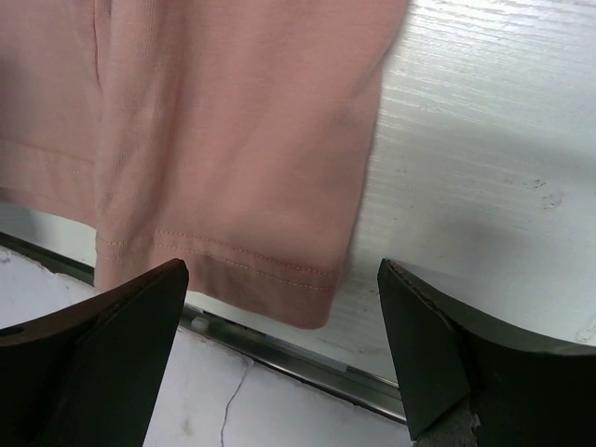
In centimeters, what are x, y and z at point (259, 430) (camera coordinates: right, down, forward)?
(-2.2, 11.5, 20.6)

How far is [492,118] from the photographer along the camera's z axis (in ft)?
0.382

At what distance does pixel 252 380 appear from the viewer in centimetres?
19.2

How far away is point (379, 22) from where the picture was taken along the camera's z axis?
11.6 cm

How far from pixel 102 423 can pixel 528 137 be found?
145 millimetres

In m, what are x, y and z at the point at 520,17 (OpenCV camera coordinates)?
(0.064, -0.061, 0.105)

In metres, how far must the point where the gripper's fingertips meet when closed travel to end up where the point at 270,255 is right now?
0.012

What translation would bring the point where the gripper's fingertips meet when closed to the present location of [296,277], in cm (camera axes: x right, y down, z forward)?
(0.6, 0.4, 0.6)

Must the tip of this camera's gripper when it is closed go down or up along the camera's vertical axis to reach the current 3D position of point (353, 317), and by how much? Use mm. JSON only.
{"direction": "down", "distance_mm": 22}

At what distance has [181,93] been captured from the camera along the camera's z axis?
0.144 metres

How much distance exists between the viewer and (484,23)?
0.108 metres

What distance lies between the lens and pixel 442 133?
0.123 meters

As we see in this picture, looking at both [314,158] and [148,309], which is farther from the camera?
[314,158]

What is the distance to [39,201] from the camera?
0.195m

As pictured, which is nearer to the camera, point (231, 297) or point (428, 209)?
point (428, 209)

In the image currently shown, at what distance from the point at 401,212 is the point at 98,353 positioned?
0.349ft

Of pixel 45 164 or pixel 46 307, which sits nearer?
pixel 45 164

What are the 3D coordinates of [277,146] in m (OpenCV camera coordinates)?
(-0.008, -0.032, 0.143)

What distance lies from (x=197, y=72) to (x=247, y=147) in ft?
0.112

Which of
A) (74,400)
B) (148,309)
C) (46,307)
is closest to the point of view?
(74,400)

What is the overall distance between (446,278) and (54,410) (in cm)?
12.8

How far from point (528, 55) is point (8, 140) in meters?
0.233

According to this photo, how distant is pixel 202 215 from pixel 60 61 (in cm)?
9.3

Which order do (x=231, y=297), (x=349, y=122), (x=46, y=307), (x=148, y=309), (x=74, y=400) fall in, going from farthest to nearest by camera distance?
(x=46, y=307) → (x=231, y=297) → (x=349, y=122) → (x=148, y=309) → (x=74, y=400)

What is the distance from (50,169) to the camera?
0.610 ft

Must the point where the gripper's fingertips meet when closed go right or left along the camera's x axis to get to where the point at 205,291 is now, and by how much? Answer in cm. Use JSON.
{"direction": "left", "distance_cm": 3.7}

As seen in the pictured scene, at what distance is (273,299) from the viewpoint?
16.0 centimetres
